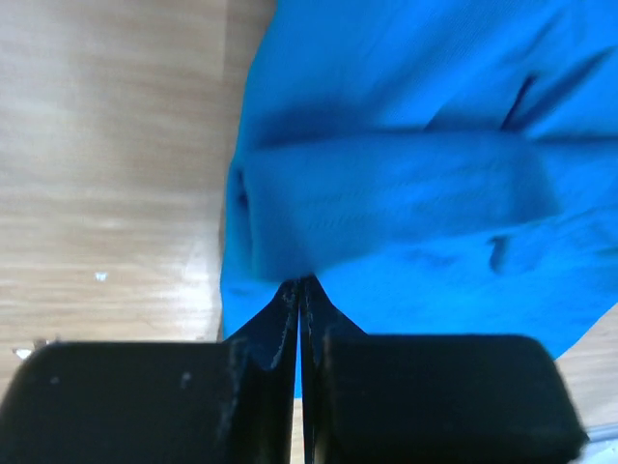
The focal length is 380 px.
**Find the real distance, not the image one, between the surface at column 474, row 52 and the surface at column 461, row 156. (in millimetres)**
Looks like 28 mm.

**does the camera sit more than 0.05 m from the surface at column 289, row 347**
yep

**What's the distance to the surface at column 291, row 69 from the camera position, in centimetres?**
About 9.4 cm from the camera.

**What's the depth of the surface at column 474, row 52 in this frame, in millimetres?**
100 mm, roughly.

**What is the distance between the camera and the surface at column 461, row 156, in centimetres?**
Around 11.3 cm.

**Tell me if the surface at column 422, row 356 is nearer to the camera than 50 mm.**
yep

